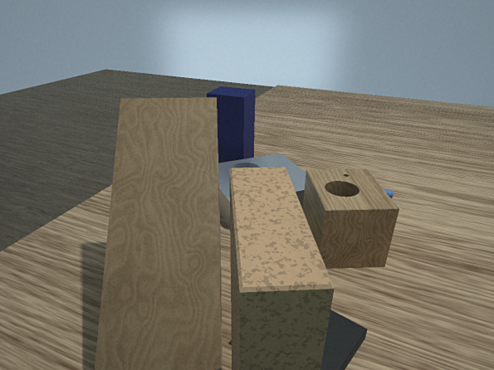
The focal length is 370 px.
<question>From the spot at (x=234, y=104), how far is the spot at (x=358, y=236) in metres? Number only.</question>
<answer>0.214</answer>
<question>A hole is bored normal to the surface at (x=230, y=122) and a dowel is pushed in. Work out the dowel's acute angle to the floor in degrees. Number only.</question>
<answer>0</answer>
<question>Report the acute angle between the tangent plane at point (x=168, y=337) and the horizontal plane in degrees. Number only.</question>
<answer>39</answer>
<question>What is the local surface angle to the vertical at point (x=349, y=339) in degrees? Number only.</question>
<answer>90</answer>
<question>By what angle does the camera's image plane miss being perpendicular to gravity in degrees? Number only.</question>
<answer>63</answer>
